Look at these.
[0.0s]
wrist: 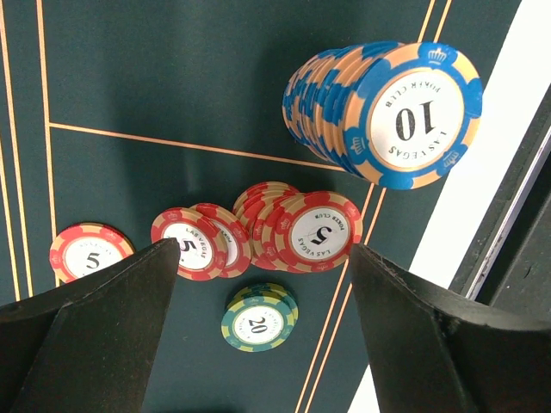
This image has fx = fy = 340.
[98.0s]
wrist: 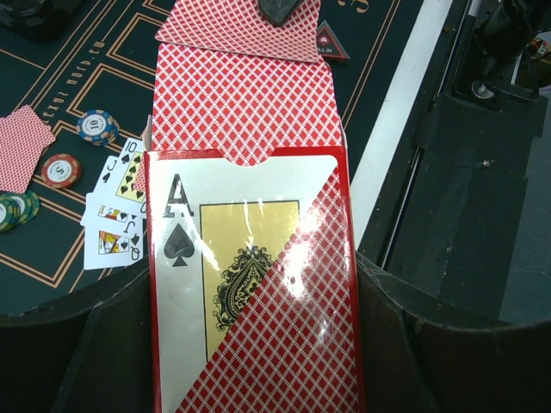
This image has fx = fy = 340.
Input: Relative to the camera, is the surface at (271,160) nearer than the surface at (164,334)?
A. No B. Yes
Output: A
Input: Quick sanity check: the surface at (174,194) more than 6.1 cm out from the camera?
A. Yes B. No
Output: A
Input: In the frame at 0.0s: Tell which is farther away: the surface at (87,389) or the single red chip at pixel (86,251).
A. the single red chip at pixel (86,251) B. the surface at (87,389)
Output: A
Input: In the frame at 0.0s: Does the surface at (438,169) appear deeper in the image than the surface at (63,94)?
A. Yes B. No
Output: B
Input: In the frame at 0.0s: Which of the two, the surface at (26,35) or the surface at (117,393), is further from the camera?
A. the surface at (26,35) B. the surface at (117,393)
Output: A
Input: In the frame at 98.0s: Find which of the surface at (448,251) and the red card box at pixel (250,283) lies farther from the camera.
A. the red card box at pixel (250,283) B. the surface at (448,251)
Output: B
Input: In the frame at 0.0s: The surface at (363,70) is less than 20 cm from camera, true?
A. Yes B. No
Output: A
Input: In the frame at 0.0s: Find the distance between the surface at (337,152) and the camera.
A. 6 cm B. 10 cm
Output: B
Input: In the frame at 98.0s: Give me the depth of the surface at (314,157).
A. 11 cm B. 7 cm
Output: A
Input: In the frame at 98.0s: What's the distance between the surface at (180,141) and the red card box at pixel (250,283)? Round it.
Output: 5 cm
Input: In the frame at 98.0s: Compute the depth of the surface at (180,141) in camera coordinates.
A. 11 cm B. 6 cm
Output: A
